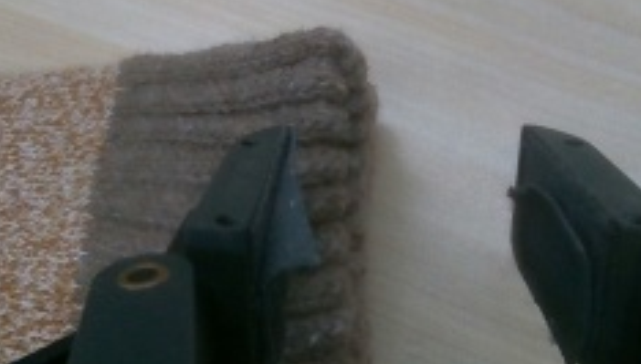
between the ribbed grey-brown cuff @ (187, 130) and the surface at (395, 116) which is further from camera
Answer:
surface at (395, 116)
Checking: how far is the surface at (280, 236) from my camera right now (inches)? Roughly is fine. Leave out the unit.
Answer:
3
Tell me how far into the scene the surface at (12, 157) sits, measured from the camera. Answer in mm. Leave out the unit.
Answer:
154
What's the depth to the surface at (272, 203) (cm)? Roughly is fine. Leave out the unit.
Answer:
8
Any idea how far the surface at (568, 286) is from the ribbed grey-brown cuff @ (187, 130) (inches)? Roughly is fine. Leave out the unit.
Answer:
3
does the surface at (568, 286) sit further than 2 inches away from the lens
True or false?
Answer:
true
